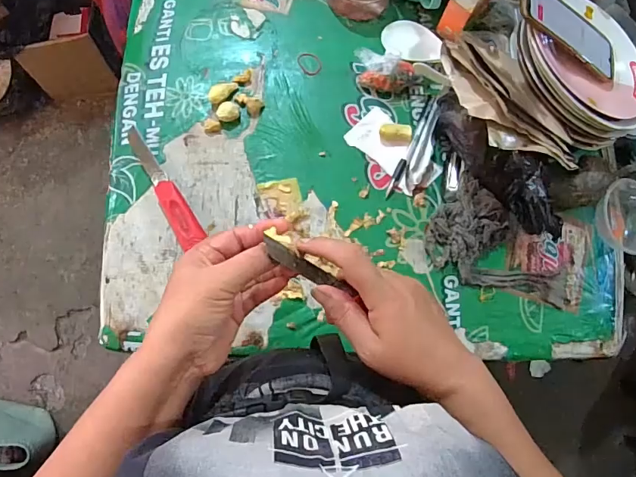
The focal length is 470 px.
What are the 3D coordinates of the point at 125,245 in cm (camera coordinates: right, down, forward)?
(-23.7, 0.6, 54.3)

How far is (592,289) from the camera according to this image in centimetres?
57.6

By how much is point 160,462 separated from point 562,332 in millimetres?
541

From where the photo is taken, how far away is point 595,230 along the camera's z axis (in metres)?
0.591

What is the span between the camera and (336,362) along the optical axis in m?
0.400

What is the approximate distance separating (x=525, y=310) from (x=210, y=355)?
16.57 inches

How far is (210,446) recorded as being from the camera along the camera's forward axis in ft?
0.787

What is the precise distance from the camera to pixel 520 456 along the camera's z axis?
13.37 inches

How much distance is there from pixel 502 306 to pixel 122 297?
0.479 meters

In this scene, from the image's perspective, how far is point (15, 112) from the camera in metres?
1.344

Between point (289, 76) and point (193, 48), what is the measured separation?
0.461 feet

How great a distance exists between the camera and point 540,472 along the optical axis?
34.2 cm

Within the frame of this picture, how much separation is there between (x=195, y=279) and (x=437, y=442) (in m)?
0.207

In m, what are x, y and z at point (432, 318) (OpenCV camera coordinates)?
(0.092, 0.061, 0.359)

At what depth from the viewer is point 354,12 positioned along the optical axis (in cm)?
61.4

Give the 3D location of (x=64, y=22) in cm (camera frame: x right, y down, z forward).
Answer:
(-67.1, -63.5, 106.8)

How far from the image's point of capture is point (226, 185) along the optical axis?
0.570m

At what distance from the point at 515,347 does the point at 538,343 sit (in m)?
0.039
